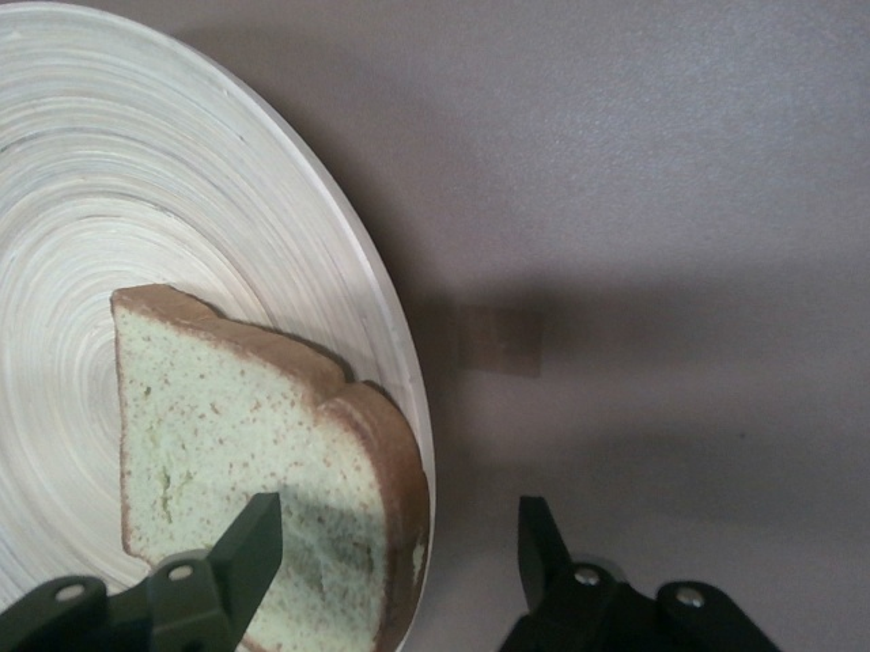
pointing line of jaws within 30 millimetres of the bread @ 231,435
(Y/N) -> N
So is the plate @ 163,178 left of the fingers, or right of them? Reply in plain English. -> Relative to the end effector, the plate @ 163,178 falls on the left.
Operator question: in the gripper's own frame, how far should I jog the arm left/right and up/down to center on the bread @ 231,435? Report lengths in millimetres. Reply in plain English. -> Aligning the claw with the bread @ 231,435 in gripper coordinates takes 57 millimetres left and 24 millimetres up.
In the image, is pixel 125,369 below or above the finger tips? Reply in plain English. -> Pixel 125,369 appears above the finger tips in the image.
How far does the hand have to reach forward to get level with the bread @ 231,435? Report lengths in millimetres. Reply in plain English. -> Ignoring sideways offset, the bread @ 231,435 is ahead of the fingertips along the tool axis by 11 millimetres.
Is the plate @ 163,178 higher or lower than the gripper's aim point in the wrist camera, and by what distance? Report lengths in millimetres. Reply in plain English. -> In the wrist view, the vertical jog that puts the tool tip in line with the plate @ 163,178 is 110 millimetres up.
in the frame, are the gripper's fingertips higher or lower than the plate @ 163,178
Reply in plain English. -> The gripper's fingertips are lower in the frame.
